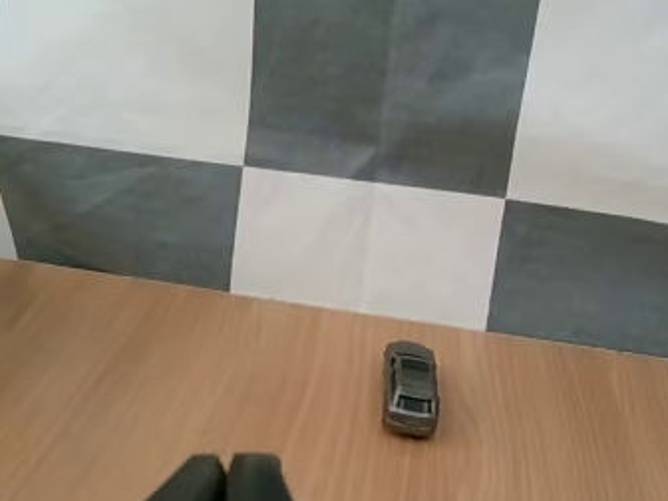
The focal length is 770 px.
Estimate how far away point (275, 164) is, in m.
0.463
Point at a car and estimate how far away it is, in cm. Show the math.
Location: (408, 412)
Opposite edges: (384, 388), (436, 388)
Size in pixels = 436 − 384 = 52 px
Real size ≈ 2.5 cm
Depth = focal length × real size / size in pixels = 770 × 2.5 / 52 = 37.0 cm
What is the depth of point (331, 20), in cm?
43.3
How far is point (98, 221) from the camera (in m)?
0.480
